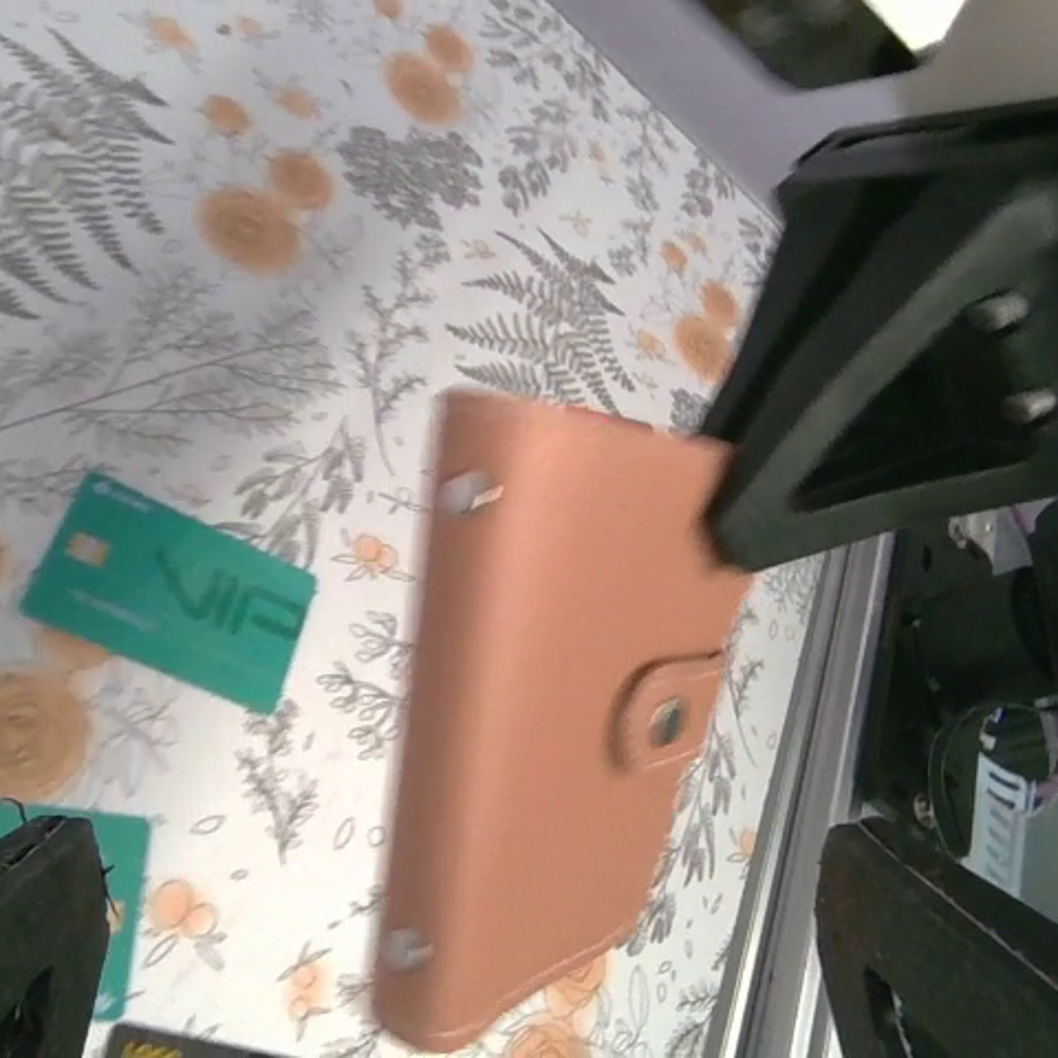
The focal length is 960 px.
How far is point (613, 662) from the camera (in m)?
0.165
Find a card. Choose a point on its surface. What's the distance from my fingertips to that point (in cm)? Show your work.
Where the fingertips would meet: pixel (465, 871), depth: about 9.5 cm
Card: pixel (148, 585), depth: about 30.6 cm
Ahead = object depth - fingertip depth = 30.6 - 9.5 = 21.1 cm
Right of the fingertips: about -9.8 cm
Down from the fingertips: about -1.6 cm
Total distance = sqrt(ahead^2 + right^2 + down^2) = sqrt(21.1^2 + (-9.8)^2 + (-1.6)^2) = 23.3 cm
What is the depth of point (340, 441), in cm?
36.5
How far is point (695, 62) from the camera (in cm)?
61.6
